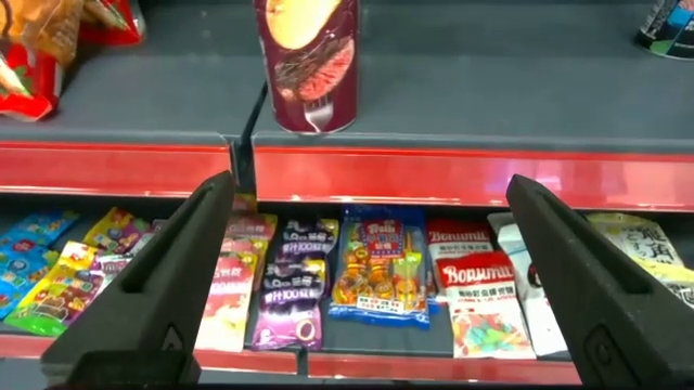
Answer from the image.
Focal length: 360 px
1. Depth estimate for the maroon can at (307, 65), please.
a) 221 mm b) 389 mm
a
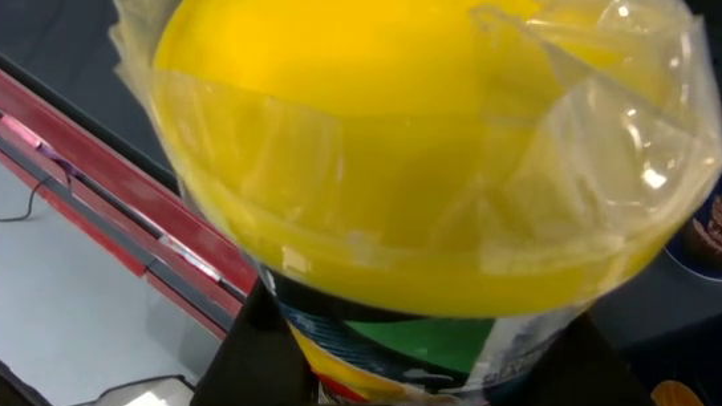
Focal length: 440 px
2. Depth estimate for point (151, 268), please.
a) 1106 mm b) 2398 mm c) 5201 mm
a
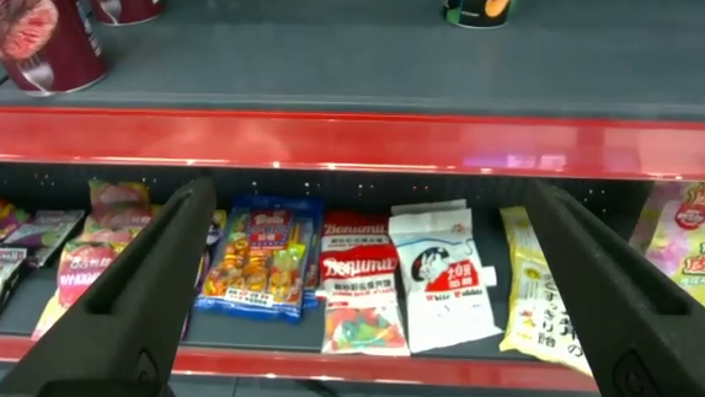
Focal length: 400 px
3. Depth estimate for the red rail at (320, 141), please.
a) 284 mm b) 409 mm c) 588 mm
a
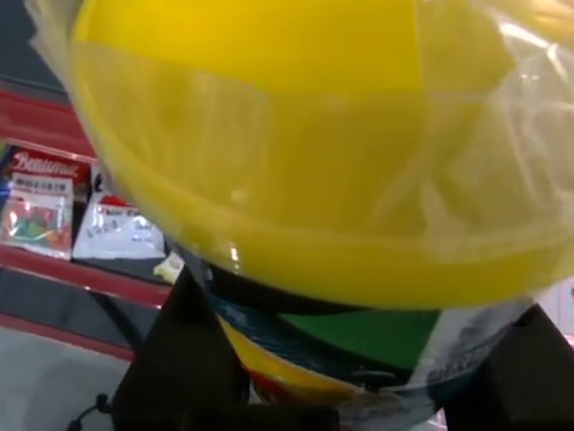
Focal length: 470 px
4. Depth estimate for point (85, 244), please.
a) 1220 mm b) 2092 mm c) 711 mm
c
